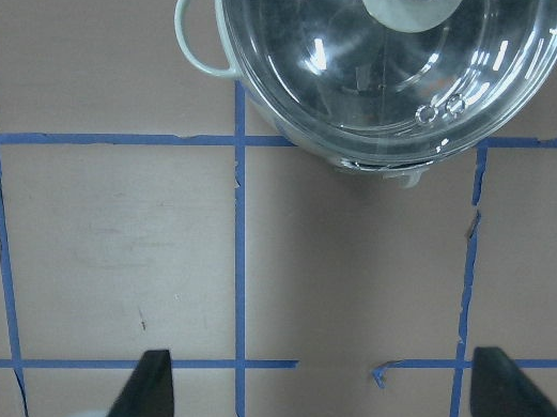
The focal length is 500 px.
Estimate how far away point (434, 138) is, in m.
0.362
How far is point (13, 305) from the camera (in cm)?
51.6
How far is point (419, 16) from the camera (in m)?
0.300
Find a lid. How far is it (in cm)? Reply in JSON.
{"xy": [390, 75], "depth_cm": 43.6}
